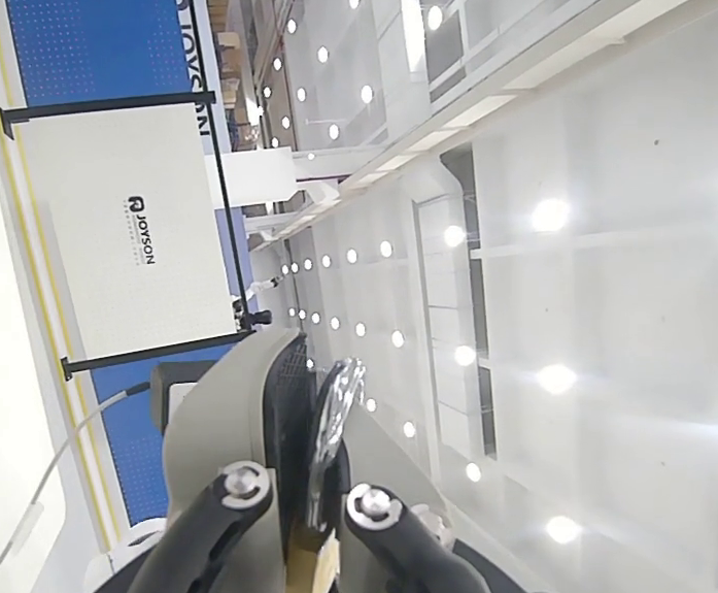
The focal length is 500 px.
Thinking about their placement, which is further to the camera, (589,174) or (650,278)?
(589,174)

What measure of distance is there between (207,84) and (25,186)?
116.8 centimetres

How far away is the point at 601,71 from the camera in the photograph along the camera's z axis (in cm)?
439.8

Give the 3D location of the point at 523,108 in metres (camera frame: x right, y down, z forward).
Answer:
(1.552, -1.752, 5.075)

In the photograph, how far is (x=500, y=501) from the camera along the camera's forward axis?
5654 mm

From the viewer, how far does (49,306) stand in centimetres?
274.5

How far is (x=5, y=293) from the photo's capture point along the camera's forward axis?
0.524 meters

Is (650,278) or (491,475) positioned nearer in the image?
(650,278)

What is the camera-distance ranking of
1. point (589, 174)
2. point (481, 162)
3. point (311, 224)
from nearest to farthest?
1. point (589, 174)
2. point (481, 162)
3. point (311, 224)

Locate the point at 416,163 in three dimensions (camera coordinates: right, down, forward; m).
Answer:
(0.702, -1.615, 6.479)

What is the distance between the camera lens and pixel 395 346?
7189 millimetres

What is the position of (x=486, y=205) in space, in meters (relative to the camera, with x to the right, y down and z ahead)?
(1.353, -0.945, 5.565)

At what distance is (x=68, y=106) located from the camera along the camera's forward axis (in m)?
2.700

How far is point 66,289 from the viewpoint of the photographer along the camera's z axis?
9.067 feet

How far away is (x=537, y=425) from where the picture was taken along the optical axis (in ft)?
17.039

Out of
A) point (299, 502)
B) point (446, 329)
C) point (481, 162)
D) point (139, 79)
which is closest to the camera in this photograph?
point (299, 502)

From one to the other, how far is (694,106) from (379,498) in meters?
4.697

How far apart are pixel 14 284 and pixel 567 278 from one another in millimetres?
4868

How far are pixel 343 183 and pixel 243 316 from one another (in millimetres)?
4285

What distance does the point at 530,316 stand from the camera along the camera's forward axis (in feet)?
17.112

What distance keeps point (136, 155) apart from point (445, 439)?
5145mm
